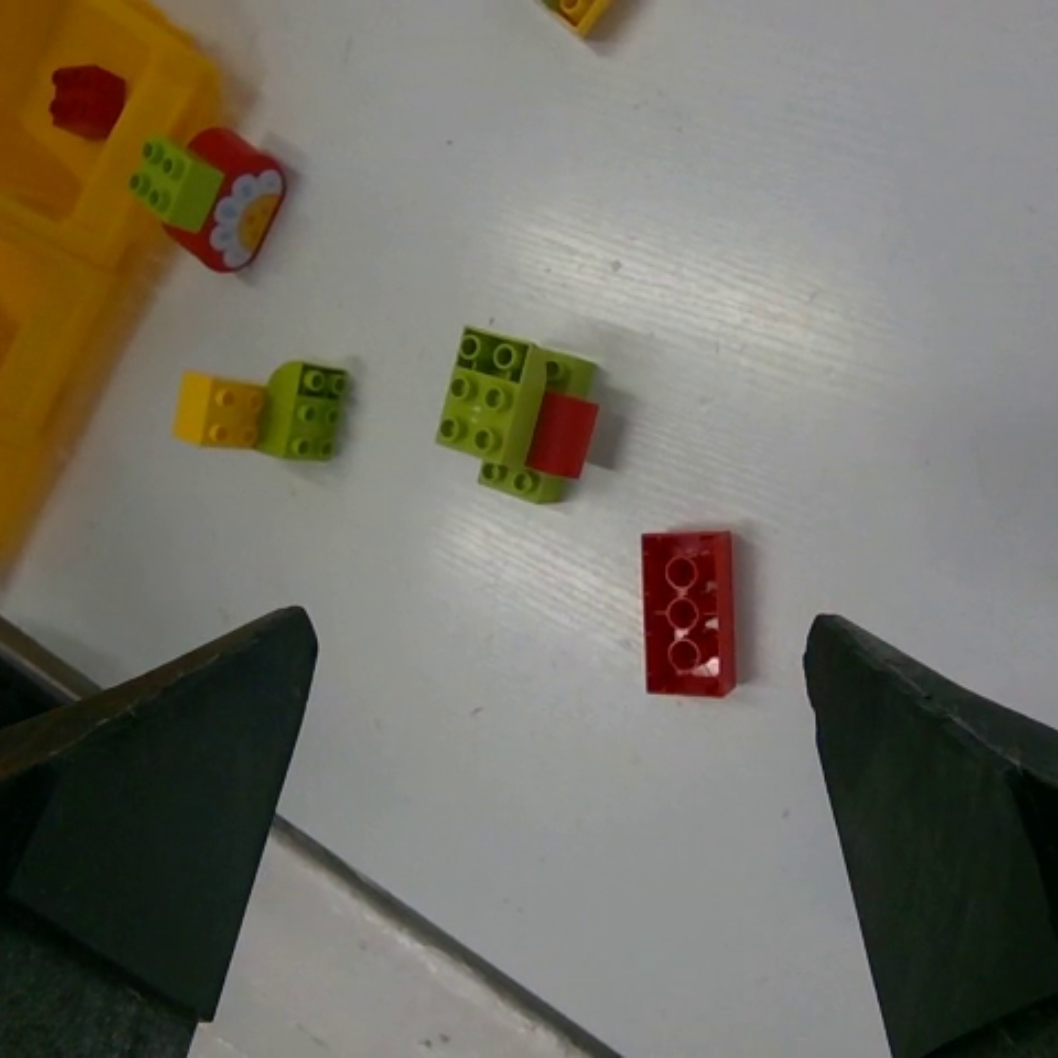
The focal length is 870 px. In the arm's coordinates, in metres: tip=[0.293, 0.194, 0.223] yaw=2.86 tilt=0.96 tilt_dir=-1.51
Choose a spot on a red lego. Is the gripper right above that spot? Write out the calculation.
Red lego: at (688, 611)
Where the gripper would land: (809, 575)
Gap right in the picture: about -0.044 m
Gap up in the picture: about -0.015 m
Picture right, in the arm's axes = (cos(yaw), sin(yaw)) = (cos(2.86), sin(2.86)) = (-0.961, 0.278)
Picture up, in the arm's axes = (-sin(yaw), cos(yaw)) = (-0.278, -0.961)
Move = gap right * picture right + gap up * picture up = -0.044 * (-0.961, 0.278) + (-0.015) * (-0.278, -0.961) = (0.046, 0.002) m
Goal = tip + move = (0.293, 0.194) + (0.046, 0.002) = (0.339, 0.196) m
Length of the move = sqrt(0.046^2 + 0.002^2) = 0.046 m
Lined up (within 0.02 m)? 0.046 >= 0.02, so no
